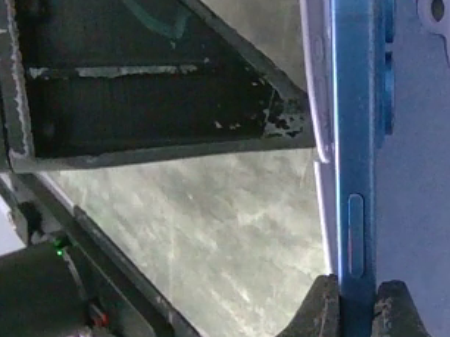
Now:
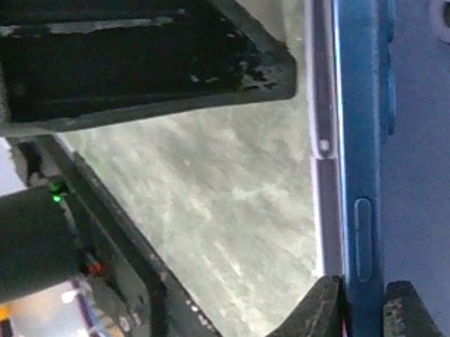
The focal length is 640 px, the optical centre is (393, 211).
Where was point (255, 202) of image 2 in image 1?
[260, 224]
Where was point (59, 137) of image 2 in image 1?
[59, 193]
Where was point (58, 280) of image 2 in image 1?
[62, 334]
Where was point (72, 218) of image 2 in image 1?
[76, 270]
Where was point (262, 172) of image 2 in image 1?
[266, 193]
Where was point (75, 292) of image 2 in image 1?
out of view
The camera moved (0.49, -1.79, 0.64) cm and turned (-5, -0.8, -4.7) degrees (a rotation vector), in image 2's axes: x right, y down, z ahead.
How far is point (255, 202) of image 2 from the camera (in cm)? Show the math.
Same point in image 1: (260, 224)
Lens distortion: small
Corrected for the turn = (260, 224) rotated by (5, 0.8, 4.7) degrees = (271, 158)
Parallax in y = 158 − 202 = -44 px
Pixels from centre = 158 − 211 = -53 px
Depth = (focal length × move down − pixels from centre × move ahead) ÷ parallax = (640 × (-1.79) − (-53) × 0.64) ÷ (-44) = (-1145.6 − (-33.92)) ÷ (-44) = -1111.68 ÷ (-44) = 25.3 cm
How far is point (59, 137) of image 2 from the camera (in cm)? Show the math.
Same point in image 1: (59, 193)
Lens distortion: small
Corrected for the turn = (59, 193) rotated by (5, 0.8, 4.7) degrees = (73, 110)
Parallax in y = 110 − 137 = -27 px
Pixels from centre = 110 − 211 = -101 px
Depth = (focal length × move down − pixels from centre × move ahead) ÷ parallax = (640 × (-1.79) − (-101) × 0.64) ÷ (-27) = (-1145.6 − (-64.64)) ÷ (-27) = -1080.96 ÷ (-27) = 40.0 cm
